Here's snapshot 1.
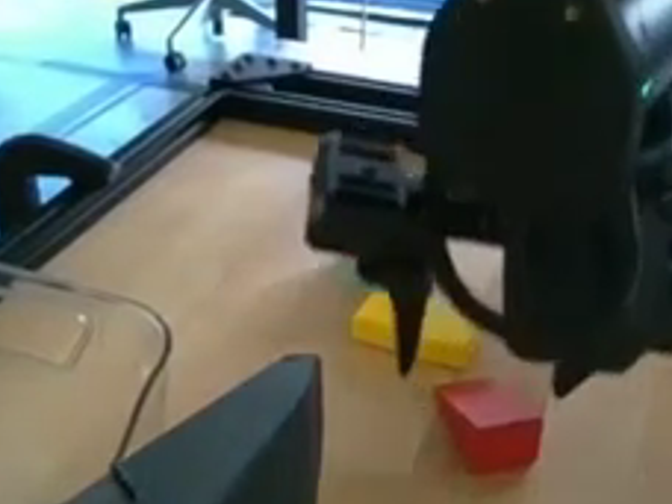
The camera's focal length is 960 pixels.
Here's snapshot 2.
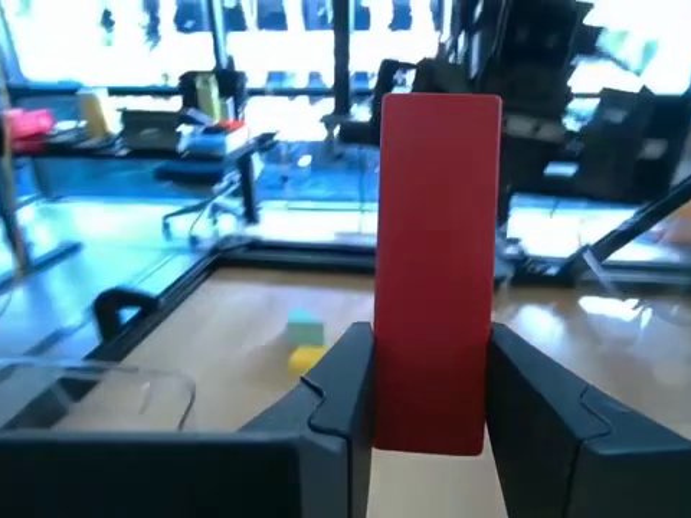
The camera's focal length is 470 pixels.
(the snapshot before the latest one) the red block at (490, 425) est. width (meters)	0.042
